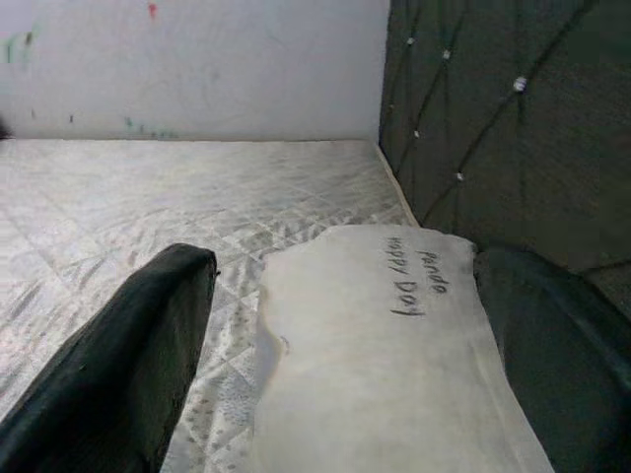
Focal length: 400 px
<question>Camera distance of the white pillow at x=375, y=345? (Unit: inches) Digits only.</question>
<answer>14.8</answer>
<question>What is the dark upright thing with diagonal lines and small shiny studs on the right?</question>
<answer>A padded, studded panel, likely a headboard</answer>
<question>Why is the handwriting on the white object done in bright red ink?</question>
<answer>It isn't red; the writing is dark.</answer>
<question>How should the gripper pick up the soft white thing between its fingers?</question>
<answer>Close the fingers gently on its two sides and lift it slowly so it doesn't slip.</answer>
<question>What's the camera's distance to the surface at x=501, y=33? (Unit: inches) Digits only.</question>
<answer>20.4</answer>
